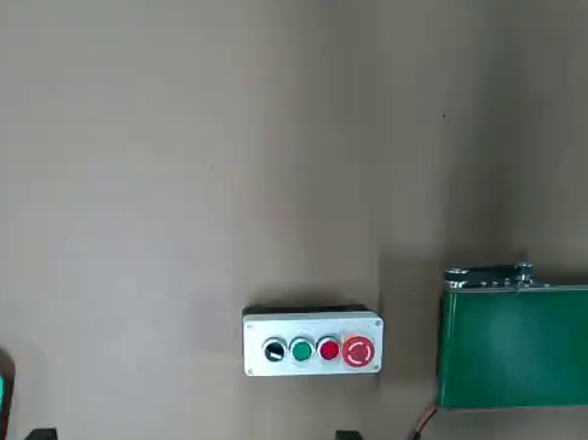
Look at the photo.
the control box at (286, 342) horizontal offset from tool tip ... Right by 7.6cm.
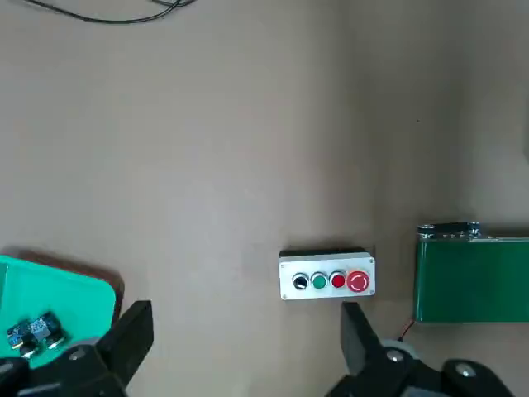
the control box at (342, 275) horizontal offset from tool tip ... Right by 13.6cm.
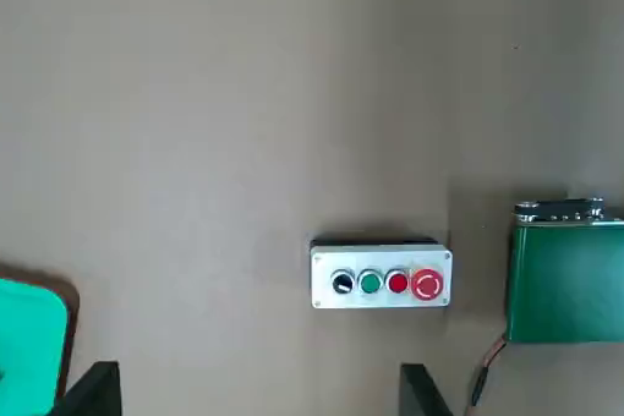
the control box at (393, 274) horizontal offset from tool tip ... Right by 12.7cm.
